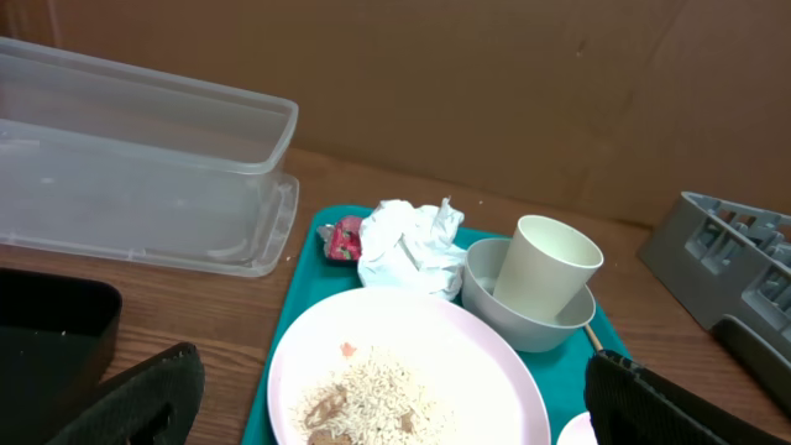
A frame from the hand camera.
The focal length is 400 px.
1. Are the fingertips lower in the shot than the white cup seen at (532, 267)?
Yes.
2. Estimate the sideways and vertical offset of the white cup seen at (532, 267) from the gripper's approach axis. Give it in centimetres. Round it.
In the gripper's own frame, pointing the fingers straight at the white cup seen at (532, 267) calls for a shift of 11 centimetres right and 10 centimetres down.
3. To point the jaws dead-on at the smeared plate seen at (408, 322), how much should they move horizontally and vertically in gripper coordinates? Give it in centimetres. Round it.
Right: 1 centimetre, then down: 15 centimetres.
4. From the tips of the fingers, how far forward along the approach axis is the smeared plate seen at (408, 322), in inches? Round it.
8 inches.
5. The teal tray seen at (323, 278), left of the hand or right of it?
Left.
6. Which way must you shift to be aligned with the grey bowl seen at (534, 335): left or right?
Right.
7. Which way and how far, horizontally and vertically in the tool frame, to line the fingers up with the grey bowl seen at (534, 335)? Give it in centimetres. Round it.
To line the gripper up with the grey bowl seen at (534, 335) in its own frame, it should move 11 centimetres right and 15 centimetres down.
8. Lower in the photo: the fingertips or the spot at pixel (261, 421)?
The spot at pixel (261, 421) is lower in the photo.
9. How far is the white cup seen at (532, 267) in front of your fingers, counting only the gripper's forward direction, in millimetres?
208 millimetres.
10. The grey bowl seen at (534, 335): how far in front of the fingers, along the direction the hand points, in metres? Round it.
0.18 metres.
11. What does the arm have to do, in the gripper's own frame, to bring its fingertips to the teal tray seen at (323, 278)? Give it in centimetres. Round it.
Move 7 centimetres left, 13 centimetres down and 23 centimetres forward.
